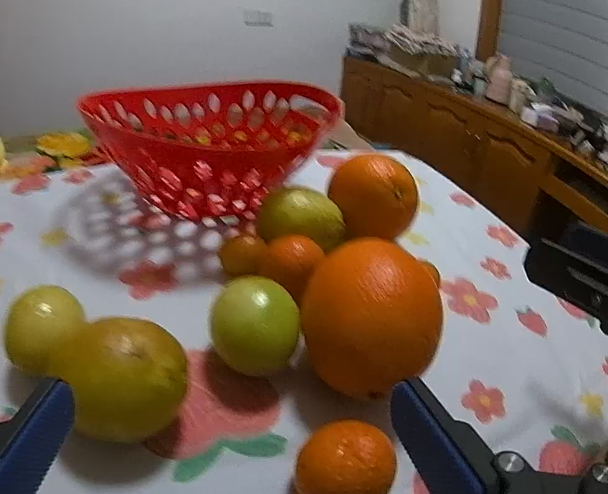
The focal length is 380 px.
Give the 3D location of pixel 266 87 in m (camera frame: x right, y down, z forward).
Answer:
(-0.038, -0.190, 0.427)

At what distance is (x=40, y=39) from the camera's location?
1.46 m

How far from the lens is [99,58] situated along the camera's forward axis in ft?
5.56

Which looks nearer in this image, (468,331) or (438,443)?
(438,443)

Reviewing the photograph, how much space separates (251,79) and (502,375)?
7.434 feet

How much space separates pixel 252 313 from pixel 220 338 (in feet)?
0.07

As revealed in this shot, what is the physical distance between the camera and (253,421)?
0.18m

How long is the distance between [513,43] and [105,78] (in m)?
2.25

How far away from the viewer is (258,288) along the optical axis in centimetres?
20.1

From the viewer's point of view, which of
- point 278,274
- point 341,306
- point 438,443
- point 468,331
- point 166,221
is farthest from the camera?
point 166,221

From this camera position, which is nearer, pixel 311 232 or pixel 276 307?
pixel 276 307

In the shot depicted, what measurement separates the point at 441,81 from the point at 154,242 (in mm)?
1877

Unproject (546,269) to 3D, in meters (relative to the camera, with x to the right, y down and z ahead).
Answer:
(0.103, 0.007, 0.137)

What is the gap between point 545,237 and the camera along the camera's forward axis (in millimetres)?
1468

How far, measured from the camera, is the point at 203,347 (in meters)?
0.22

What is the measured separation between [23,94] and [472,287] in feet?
7.47

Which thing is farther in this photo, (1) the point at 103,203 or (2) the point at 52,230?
(1) the point at 103,203

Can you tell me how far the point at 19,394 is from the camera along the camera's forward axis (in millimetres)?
159

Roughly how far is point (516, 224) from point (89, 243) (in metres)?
1.54

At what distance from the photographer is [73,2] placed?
1.44m

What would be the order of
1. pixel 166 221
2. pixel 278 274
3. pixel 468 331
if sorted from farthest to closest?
pixel 166 221
pixel 468 331
pixel 278 274

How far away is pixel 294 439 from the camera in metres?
0.18

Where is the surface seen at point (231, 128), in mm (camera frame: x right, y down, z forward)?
(-83, -142, 436)
